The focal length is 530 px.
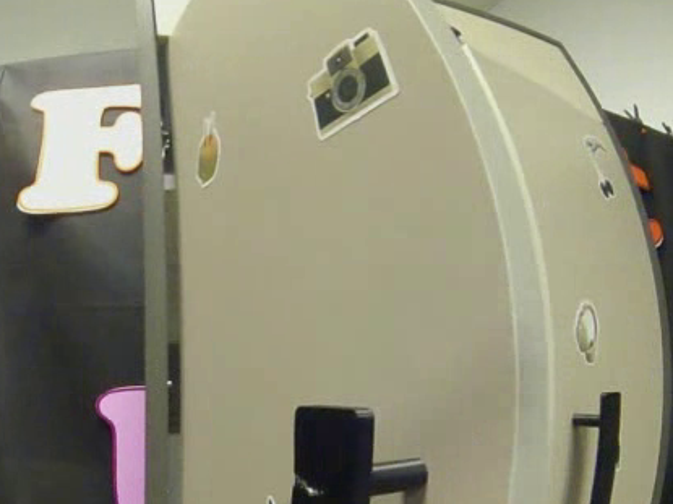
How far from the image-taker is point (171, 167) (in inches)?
15.59

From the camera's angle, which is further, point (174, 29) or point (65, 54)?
point (65, 54)

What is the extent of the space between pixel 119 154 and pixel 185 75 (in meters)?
0.518

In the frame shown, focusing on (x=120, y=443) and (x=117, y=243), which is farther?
(x=117, y=243)

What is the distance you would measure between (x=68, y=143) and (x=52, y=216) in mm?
174

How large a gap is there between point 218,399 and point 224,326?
0.050 metres

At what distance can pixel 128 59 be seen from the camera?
959mm

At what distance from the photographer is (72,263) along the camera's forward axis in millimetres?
765

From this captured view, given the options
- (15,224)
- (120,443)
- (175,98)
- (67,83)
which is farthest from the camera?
(67,83)

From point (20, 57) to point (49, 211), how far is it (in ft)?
1.583

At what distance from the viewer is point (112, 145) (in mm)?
858

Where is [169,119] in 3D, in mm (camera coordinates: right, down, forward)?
(-132, -136, 428)

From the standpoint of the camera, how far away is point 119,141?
33.95 inches

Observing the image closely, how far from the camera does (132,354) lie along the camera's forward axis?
29.36 inches

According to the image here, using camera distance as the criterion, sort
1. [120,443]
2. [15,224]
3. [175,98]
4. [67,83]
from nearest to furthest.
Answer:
[175,98], [120,443], [15,224], [67,83]

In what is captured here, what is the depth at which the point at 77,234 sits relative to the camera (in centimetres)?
78.2

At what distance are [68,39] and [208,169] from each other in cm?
92.2

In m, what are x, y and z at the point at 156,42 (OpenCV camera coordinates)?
(-0.135, -0.224, 0.425)

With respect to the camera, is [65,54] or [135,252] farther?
[65,54]

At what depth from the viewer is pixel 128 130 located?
0.872m

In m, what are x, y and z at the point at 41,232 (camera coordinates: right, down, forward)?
(-0.483, -0.056, 0.771)

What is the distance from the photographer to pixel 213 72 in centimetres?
35.1

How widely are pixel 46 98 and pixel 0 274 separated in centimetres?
43.2
